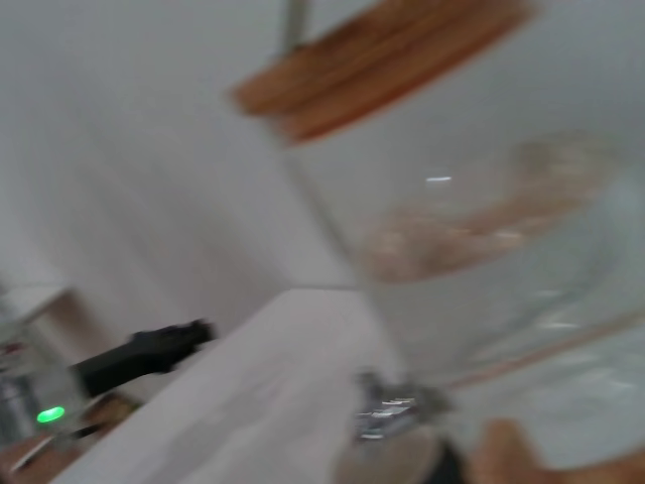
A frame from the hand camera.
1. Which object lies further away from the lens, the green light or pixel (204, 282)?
Pixel (204, 282), it's more distant.
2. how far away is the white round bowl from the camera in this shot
There isn't a white round bowl in this view.
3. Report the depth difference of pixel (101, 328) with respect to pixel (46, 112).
63.2 centimetres, approximately.
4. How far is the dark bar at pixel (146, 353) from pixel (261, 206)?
That's roughly 48.5 centimetres.
